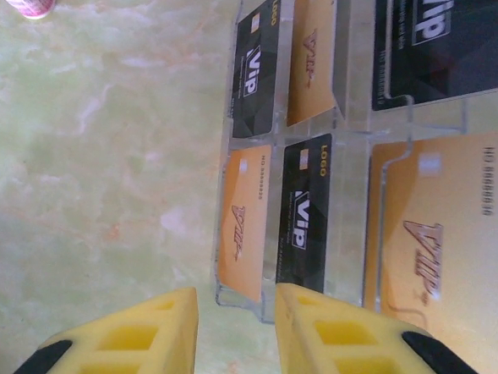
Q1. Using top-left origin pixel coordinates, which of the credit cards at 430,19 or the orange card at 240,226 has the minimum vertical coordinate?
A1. the credit cards

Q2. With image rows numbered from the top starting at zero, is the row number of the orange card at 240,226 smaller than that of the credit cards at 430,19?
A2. no

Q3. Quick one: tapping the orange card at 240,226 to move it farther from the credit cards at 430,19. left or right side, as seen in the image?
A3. right

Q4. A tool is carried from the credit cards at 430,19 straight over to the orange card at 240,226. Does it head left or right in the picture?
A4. left

